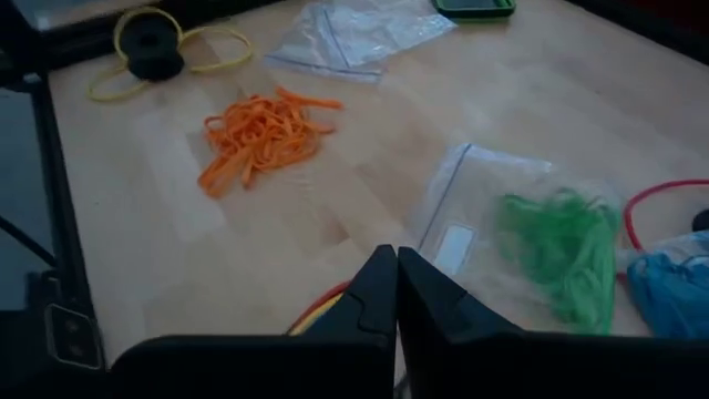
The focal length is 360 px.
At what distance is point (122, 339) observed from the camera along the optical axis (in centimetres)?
26.6

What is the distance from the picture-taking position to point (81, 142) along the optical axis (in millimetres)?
394

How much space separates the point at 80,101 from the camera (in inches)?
17.25

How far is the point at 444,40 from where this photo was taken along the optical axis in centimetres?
50.0

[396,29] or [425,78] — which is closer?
[425,78]

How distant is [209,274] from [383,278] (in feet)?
0.836

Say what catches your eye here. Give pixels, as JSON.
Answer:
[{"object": "green rubber bands", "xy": [559, 249]}, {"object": "clear zip bag", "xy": [476, 211]}]

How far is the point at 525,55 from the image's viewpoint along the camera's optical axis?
47.5cm

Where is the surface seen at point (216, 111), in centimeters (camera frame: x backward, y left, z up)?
(-41.9, 16.4, 10.5)

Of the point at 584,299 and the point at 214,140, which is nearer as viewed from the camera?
the point at 584,299

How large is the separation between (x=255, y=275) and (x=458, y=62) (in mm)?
366

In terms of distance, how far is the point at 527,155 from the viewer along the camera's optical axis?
1.208ft

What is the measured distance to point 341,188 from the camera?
347 mm

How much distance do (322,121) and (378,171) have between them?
0.313 feet

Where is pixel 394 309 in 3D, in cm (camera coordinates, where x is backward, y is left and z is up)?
(-7.0, -0.7, -2.1)

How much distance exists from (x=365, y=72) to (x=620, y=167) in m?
0.301

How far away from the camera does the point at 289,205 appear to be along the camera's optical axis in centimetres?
33.7

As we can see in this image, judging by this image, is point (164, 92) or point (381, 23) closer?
point (164, 92)
